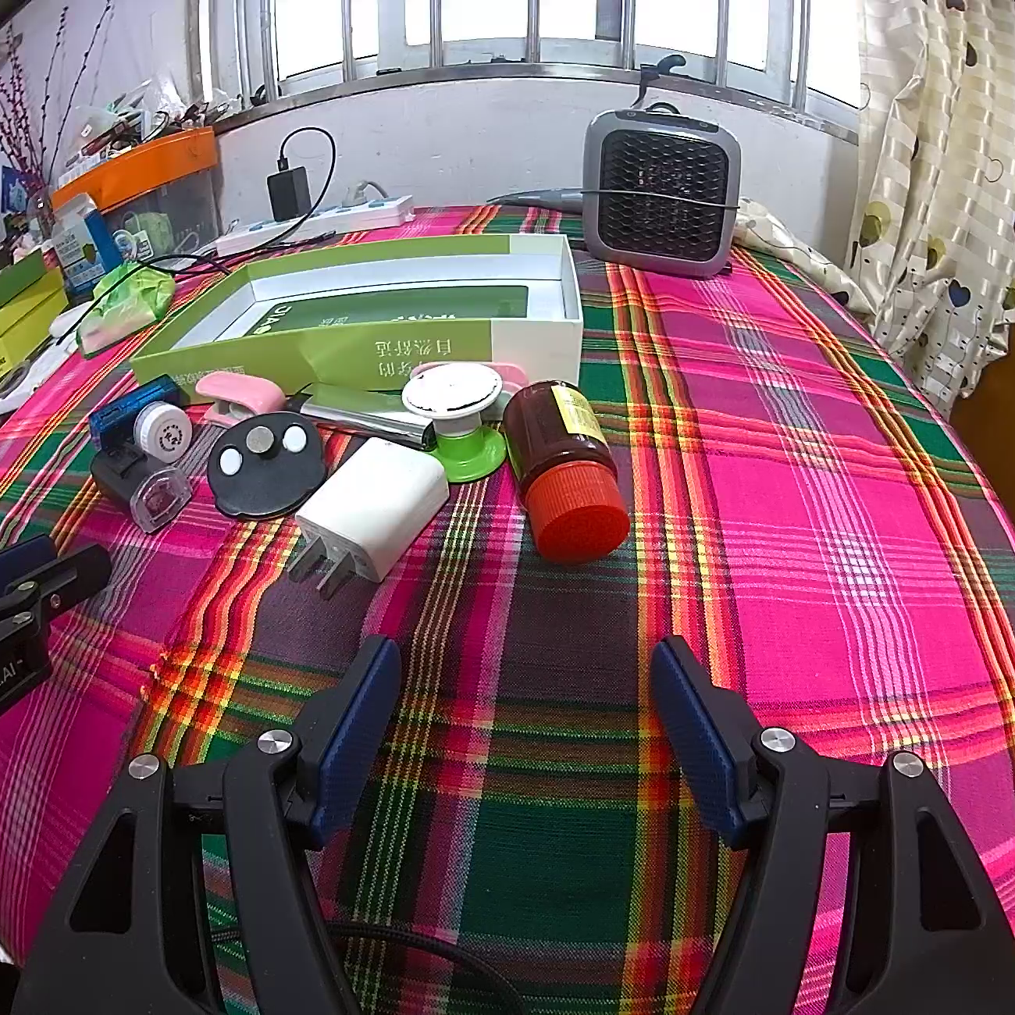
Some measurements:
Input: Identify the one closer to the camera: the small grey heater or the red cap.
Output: The red cap is nearer the lens.
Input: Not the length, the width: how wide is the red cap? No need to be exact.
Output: Best guess: 25 mm.
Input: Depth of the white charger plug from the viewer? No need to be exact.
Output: Roughly 138 mm.
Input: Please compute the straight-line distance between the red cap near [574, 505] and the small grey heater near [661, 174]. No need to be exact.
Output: About 294 mm.
